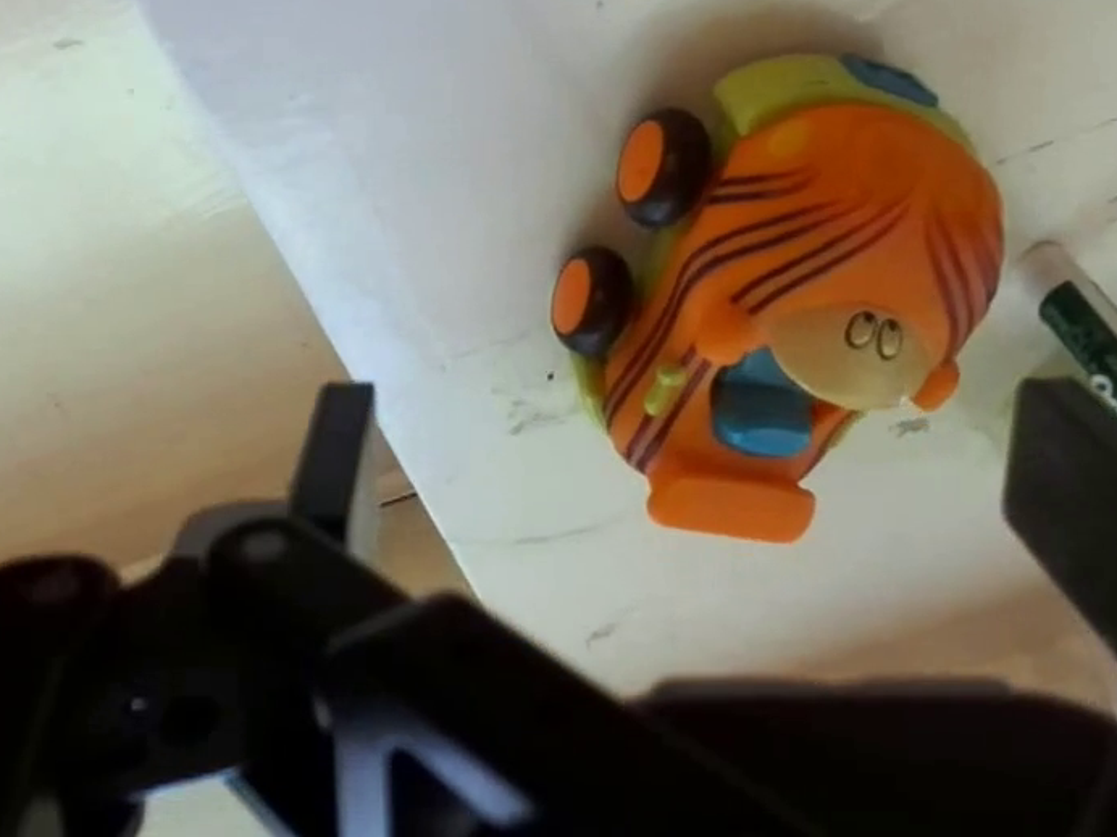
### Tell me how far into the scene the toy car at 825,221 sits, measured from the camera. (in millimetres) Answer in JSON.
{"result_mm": 258}

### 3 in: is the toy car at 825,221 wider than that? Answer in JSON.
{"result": true}

